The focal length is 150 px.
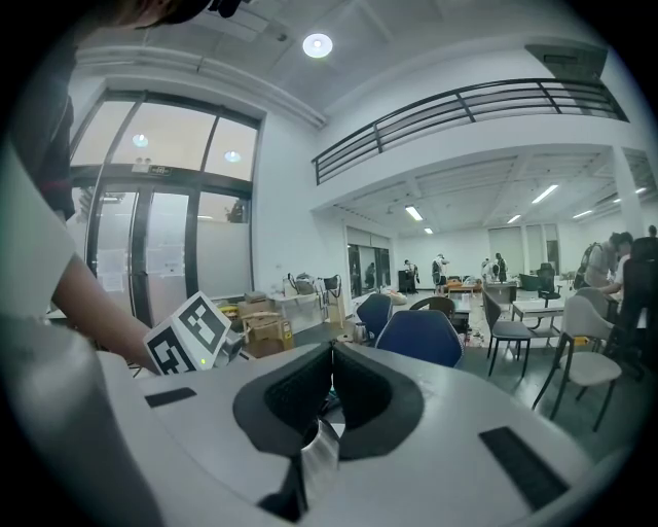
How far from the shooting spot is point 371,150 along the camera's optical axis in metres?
2.536

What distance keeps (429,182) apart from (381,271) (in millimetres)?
4503

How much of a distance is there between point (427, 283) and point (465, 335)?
19.767ft

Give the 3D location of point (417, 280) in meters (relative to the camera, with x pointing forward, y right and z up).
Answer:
(6.988, 4.197, -0.702)

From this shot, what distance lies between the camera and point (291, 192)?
3.139 metres

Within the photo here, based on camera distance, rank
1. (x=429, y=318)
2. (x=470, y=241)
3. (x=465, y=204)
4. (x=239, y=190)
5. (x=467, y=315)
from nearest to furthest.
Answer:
(x=429, y=318), (x=467, y=315), (x=239, y=190), (x=465, y=204), (x=470, y=241)

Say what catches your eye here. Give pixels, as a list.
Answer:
- silvery tea bag (317,456)

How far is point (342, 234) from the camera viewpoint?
4402 mm

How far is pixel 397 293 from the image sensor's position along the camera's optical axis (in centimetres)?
544.8

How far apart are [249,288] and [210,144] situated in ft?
9.964

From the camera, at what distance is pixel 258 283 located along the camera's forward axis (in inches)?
105.78

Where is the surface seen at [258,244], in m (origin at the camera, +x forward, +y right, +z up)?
(2.647, -1.318, 0.390)

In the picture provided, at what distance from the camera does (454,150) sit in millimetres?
1522

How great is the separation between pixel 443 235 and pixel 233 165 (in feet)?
26.773

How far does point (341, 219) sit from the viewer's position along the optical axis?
4361mm

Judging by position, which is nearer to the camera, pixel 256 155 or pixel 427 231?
pixel 256 155

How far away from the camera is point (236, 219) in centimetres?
266.7

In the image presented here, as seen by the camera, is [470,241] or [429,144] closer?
[429,144]
